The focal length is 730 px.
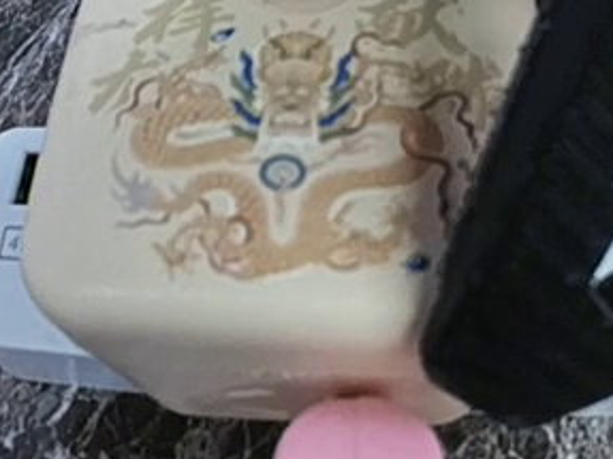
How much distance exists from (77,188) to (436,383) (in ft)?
0.131

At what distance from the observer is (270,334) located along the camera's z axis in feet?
0.224

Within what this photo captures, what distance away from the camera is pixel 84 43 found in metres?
0.080

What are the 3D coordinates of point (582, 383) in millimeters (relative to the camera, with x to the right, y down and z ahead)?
(26, 14, 64)

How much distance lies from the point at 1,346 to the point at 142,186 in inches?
3.09

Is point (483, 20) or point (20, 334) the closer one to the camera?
point (483, 20)

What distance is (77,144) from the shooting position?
0.244 feet

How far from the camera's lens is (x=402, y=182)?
7.0 centimetres

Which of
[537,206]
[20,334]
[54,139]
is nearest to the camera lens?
[537,206]

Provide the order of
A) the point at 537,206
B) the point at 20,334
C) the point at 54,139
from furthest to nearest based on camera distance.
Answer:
the point at 20,334 → the point at 54,139 → the point at 537,206

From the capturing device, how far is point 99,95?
0.077 metres

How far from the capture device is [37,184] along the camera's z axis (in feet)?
0.240

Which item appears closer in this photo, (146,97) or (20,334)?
(146,97)

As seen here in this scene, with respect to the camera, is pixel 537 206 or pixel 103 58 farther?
pixel 103 58

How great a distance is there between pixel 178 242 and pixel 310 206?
13mm

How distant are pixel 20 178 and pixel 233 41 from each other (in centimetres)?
8.7

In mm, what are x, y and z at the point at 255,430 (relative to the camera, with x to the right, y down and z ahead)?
(-11, 42, 152)

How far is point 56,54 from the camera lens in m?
0.199

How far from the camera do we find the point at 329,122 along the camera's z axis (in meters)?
0.073

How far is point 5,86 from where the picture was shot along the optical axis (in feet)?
0.640

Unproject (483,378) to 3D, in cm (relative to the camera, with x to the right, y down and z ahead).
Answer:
(1.6, 1.4, 6.4)

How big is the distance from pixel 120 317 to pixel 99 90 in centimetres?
2.5
